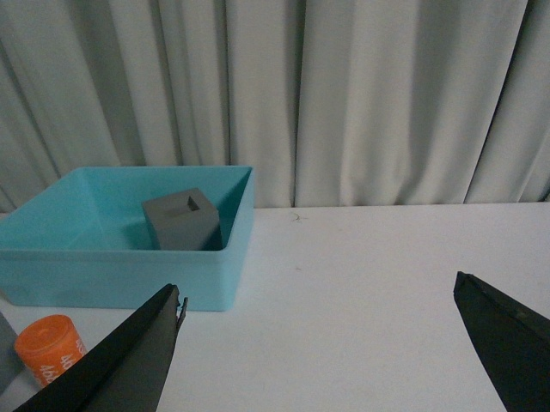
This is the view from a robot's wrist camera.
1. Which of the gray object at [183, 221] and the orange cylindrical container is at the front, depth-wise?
the orange cylindrical container
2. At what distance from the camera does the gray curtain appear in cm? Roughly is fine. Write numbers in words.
fifty-three centimetres
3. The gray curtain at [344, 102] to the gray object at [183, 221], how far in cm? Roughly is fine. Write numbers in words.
thirty centimetres
